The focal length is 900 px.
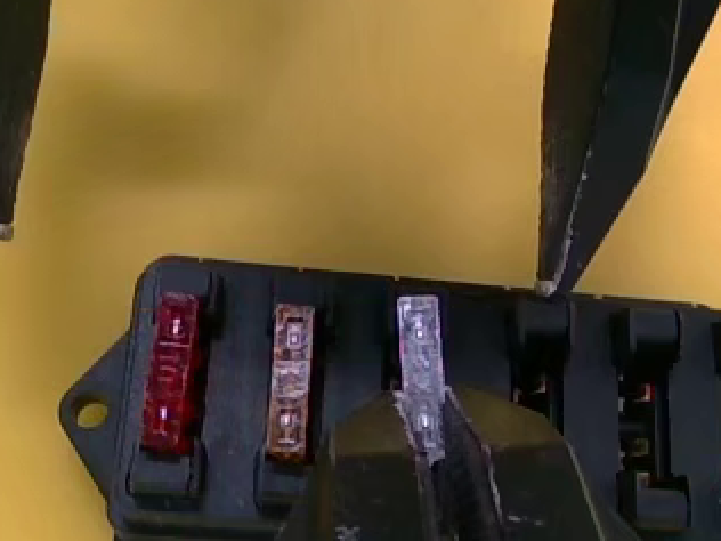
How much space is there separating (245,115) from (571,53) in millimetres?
59

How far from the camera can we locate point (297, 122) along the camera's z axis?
0.161 meters

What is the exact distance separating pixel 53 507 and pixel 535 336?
7.5 cm

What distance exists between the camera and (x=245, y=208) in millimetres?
153

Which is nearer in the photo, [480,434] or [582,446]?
[480,434]

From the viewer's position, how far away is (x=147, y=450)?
0.370 feet

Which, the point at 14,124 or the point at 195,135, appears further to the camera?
the point at 195,135

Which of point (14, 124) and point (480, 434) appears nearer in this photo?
point (480, 434)

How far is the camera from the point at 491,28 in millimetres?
174

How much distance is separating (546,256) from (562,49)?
3.0 centimetres

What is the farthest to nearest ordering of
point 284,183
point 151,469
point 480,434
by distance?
1. point 284,183
2. point 151,469
3. point 480,434

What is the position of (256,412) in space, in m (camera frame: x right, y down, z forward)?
(-0.014, 0.019, 0.119)

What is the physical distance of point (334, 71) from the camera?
16.6cm

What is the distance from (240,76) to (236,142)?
0.044 ft

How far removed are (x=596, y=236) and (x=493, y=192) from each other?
44mm

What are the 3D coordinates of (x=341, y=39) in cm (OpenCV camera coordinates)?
(-0.4, -4.2, 16.8)

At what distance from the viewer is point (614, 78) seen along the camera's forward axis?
115 mm

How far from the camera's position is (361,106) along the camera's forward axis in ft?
0.537

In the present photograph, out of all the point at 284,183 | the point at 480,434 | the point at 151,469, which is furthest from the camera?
the point at 284,183

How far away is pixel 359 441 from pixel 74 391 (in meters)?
0.064

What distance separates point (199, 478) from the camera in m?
0.113

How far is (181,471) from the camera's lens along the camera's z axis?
112mm

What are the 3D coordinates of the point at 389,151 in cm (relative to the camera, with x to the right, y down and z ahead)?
(0.5, -2.1, 16.1)
